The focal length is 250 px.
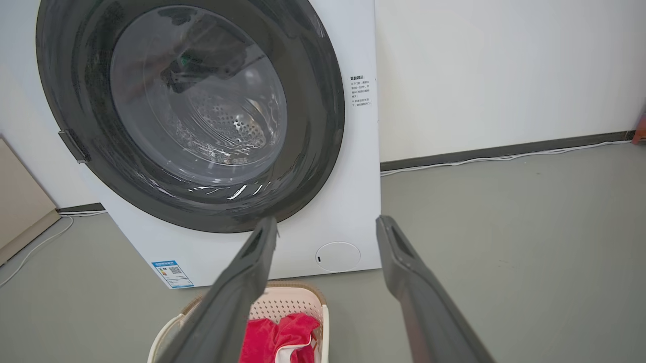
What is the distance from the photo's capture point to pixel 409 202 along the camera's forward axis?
898mm

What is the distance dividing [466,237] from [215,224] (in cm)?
66.6

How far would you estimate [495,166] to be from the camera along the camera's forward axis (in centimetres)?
99.8

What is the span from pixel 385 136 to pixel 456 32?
40.9cm

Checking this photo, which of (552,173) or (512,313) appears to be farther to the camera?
(552,173)

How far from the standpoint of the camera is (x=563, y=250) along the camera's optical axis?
61.4cm

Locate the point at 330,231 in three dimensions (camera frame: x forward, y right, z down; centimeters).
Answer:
(56.8, 1.5, 6.7)

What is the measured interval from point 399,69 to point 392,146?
29.4cm

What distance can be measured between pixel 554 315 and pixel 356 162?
20.17 inches

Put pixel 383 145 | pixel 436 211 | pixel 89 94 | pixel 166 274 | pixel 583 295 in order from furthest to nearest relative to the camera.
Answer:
pixel 383 145 → pixel 436 211 → pixel 166 274 → pixel 583 295 → pixel 89 94

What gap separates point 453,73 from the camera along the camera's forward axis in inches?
34.92

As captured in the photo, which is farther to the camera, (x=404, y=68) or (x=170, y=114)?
(x=404, y=68)

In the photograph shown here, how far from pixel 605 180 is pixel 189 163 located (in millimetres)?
1270

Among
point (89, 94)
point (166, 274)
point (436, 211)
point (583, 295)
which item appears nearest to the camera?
point (89, 94)

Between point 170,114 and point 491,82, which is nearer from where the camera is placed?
point 170,114

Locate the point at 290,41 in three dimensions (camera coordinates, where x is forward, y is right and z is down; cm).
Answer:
(34.4, -4.6, -22.4)

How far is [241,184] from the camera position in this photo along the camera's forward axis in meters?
0.496

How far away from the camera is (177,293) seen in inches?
28.64

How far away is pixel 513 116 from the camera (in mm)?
971

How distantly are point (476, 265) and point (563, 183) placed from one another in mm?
539

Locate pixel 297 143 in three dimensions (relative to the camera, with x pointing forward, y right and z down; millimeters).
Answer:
(435, -47, -102)

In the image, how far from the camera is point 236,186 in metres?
0.497

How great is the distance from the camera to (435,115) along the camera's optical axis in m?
0.976
